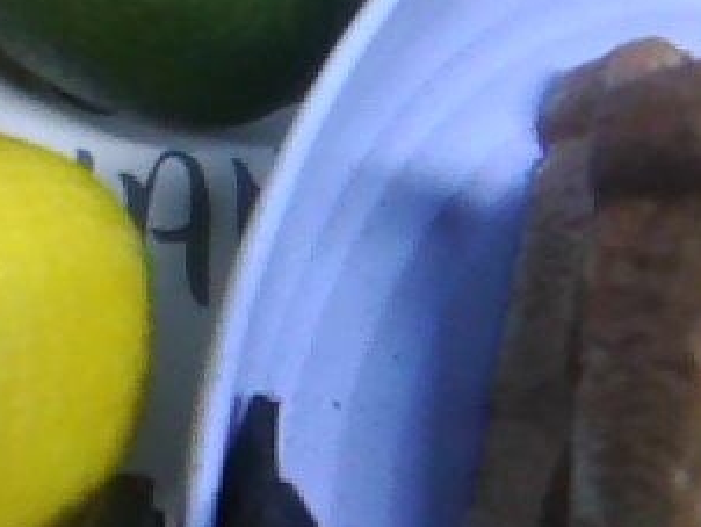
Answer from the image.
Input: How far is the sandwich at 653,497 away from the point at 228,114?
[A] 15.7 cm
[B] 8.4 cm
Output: B
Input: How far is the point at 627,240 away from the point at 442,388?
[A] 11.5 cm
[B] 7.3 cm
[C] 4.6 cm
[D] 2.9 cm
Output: C
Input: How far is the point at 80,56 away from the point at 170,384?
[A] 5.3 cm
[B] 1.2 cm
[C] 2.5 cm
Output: A
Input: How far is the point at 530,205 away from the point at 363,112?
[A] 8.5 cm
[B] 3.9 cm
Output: B
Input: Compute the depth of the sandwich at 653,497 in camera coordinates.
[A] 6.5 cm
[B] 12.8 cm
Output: B
